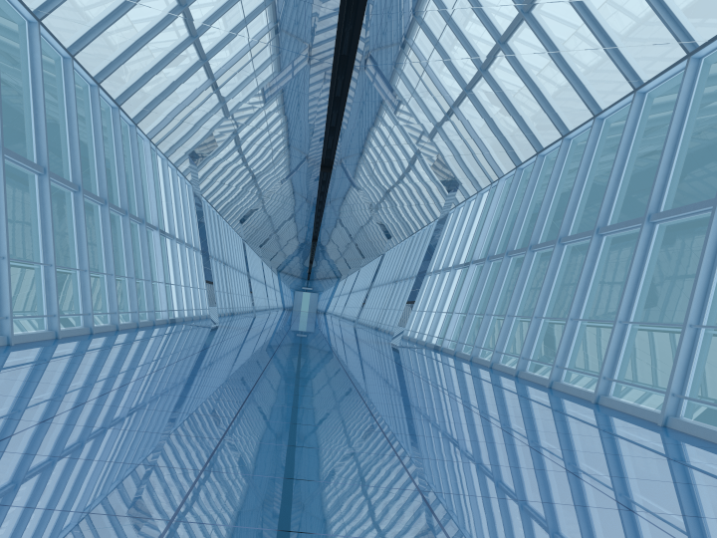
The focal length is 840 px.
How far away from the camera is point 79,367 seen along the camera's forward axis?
8.72 meters

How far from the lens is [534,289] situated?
2982 cm

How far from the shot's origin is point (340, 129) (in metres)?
14.7

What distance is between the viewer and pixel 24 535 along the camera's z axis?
119 inches

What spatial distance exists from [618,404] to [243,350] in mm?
6242

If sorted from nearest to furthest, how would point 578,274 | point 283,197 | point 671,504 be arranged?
1. point 671,504
2. point 283,197
3. point 578,274

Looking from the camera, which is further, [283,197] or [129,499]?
[283,197]

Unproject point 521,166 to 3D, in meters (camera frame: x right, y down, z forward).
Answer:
(3.98, -2.42, 20.81)

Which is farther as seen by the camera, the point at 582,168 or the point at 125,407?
the point at 582,168

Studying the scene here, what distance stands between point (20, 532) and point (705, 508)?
3.28 m

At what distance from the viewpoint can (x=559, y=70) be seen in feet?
37.1

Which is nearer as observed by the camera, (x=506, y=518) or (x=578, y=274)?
(x=506, y=518)

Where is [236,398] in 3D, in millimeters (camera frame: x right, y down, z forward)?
(-983, 978, 7486)

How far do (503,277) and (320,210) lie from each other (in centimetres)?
1043

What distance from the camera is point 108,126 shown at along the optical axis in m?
32.4

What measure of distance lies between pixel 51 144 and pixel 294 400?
24.0 metres

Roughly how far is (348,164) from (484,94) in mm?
6095

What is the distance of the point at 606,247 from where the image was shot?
29444 mm

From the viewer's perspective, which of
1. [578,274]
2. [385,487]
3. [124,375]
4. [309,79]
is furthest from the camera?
[578,274]

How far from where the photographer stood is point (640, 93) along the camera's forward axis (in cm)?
1313

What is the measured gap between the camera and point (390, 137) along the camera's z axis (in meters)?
15.3

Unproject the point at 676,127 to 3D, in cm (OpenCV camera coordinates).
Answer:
(422, -181, 1108)

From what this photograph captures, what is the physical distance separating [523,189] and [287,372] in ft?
84.9
